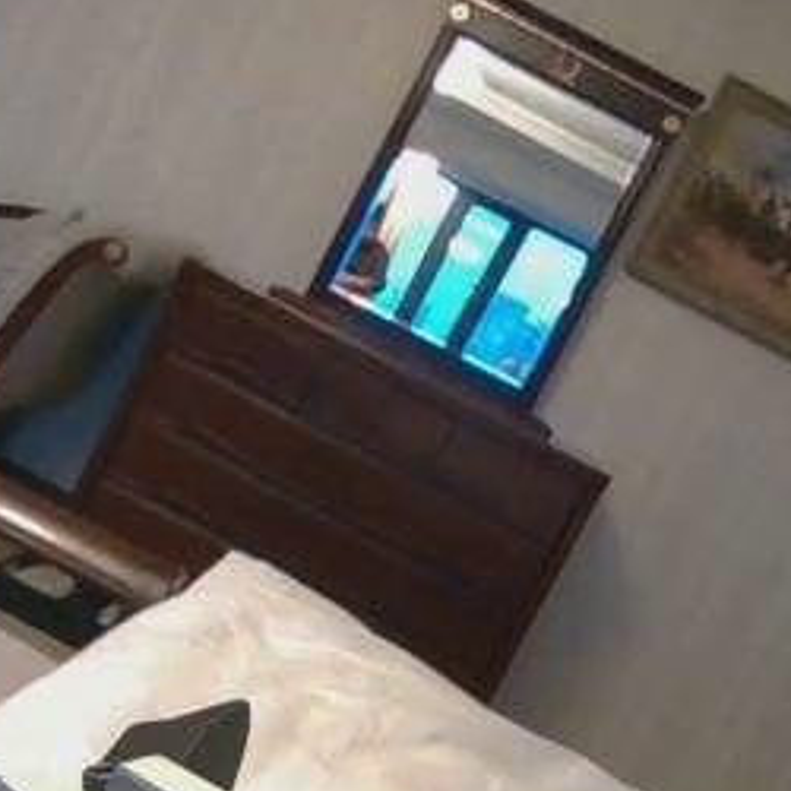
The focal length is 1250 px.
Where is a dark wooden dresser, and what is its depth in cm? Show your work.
Pixel: (267, 438)
Opposite edges: (138, 378), (543, 594)
Apparent size = sqrt((543 - 138)**2 + (594 - 378)**2) = 459 px
Real size ~ 109.3 cm
Distance from the camera = focal length * real size / apparent size = 1250 * 109.3 / 459 = 297.7 cm
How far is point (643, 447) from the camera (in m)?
3.43
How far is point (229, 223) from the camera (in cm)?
339.6
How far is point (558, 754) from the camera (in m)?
1.48
